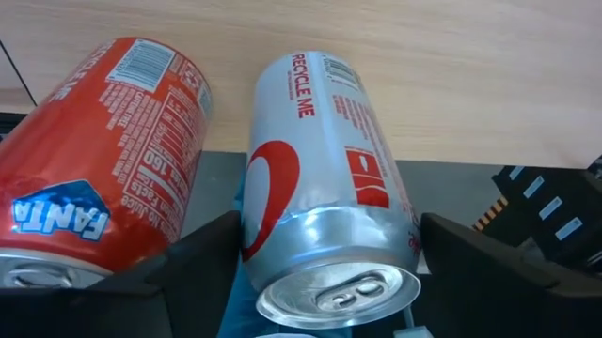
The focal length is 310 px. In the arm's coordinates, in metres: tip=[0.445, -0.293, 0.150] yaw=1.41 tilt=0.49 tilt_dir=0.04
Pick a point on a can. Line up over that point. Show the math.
Can: at (331, 252)
Where the gripper would land: (331, 224)
Gap right in the picture ≈ -0.005 m
Gap up in the picture ≈ 0.015 m (as if seen from straight overhead; perspective puts the point's pixel below the landing spot)
Picture right, in the arm's axes = (cos(yaw), sin(yaw)) = (cos(1.41), sin(1.41)) = (0.160, 0.987)
Picture up, in the arm's axes = (-sin(yaw), cos(yaw)) = (-0.987, 0.160)
Move = gap right × picture right + gap up × picture up = -0.005 × (0.160, 0.987) + 0.015 × (-0.987, 0.160) = (-0.016, -0.003) m
Target = tip + move = (0.445, -0.293) + (-0.016, -0.003) = (0.429, -0.296) m
Distance to move = √((-0.016)² + (-0.003)²) = 0.016 m
Lined up to begin with (within 0.02 m)? 0.016 < 0.02, so yes
